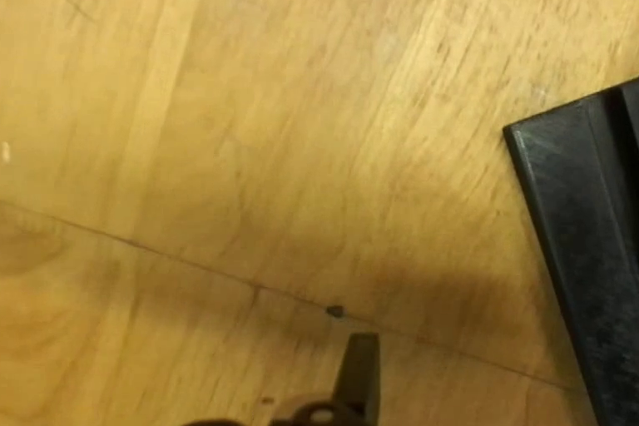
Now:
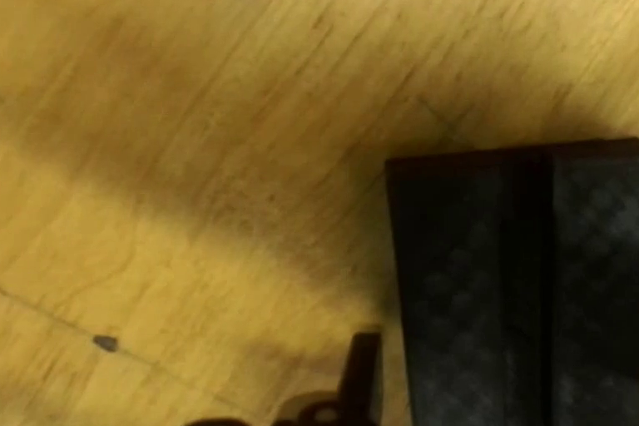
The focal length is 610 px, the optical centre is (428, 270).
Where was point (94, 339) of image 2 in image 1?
[327, 310]
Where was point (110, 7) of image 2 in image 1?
[310, 73]
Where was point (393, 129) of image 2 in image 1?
[503, 104]
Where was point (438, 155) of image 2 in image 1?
[538, 113]
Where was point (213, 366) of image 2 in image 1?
[412, 314]
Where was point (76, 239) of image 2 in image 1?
[307, 236]
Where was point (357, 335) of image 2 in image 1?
on the gripper
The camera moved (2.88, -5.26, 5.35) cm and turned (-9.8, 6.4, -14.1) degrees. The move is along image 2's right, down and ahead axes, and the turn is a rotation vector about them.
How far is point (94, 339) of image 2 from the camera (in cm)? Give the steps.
In image 1: (327, 310)
Lens distortion: small
Without the rotation = (327, 310) rotated by (9.8, -6.4, 14.1) degrees = (261, 171)
Parallax in y = 171 - 339 = -168 px
Pixels from centre = 171 - 270 = -99 px
Depth = (focal length * move down - pixels from centre * move ahead) / parallax = (610 * (-5.26) - (-99) * 5.35) / (-168) = (-3208.6 - (-529.65)) / (-168) = -2678.95 / (-168) = 15.9 cm
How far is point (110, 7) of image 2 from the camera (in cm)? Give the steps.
In image 1: (310, 73)
Lens distortion: small
Without the rotation = (310, 73) rotated by (9.8, -6.4, 14.1) degrees = (297, -91)
Parallax in x = 297 - 110 = 187 px
Pixels from centre = 297 - 428 = -131 px
Depth = (focal length * move right - pixels from centre * move ahead) / parallax = (610 * 2.88 - (-131) * 5.35) / 187 = (1756.8 - (-700.85)) / 187 = 2457.65 / 187 = 13.1 cm
